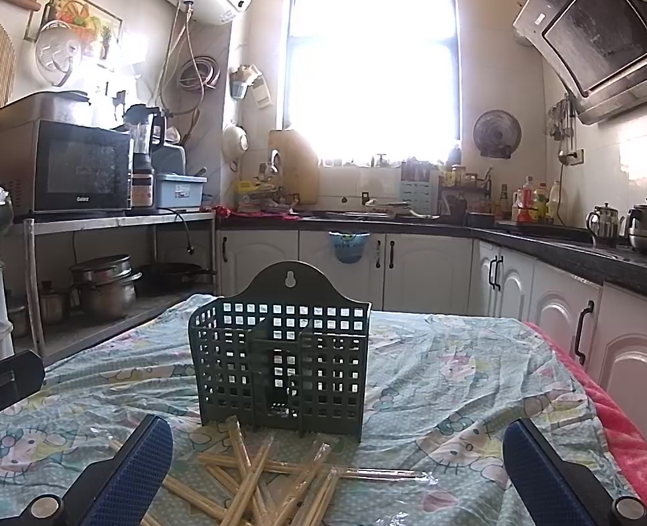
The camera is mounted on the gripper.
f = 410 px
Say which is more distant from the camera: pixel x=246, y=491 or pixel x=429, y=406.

Pixel x=429, y=406.

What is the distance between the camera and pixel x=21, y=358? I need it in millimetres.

Roughly 132 millimetres.

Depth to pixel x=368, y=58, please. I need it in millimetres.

Roughly 2415 millimetres.

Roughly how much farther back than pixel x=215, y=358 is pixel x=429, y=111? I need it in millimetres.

Roughly 1994 millimetres.

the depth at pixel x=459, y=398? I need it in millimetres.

Roughly 448 millimetres.

